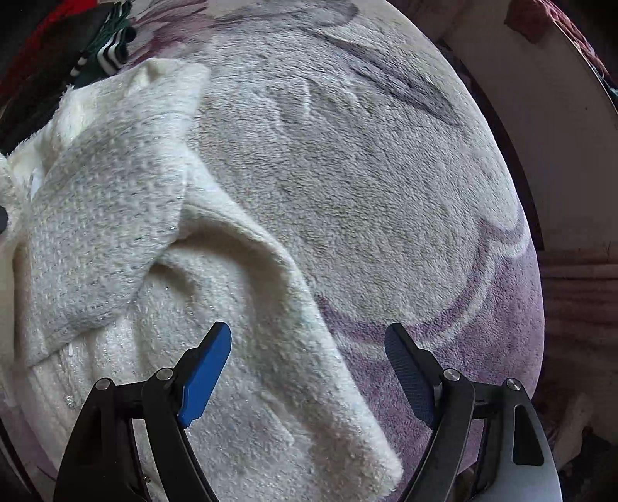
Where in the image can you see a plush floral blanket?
[366,194]

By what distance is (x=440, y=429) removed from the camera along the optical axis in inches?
1.73

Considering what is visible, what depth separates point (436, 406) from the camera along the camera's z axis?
0.190 ft

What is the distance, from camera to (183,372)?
0.07 m

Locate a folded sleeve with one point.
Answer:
[107, 215]

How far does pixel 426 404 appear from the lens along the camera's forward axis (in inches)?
2.48

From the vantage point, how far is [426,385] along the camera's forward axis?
66 mm

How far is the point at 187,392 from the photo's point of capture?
0.06 metres

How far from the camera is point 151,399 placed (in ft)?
0.17

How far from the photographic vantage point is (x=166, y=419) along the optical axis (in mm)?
46
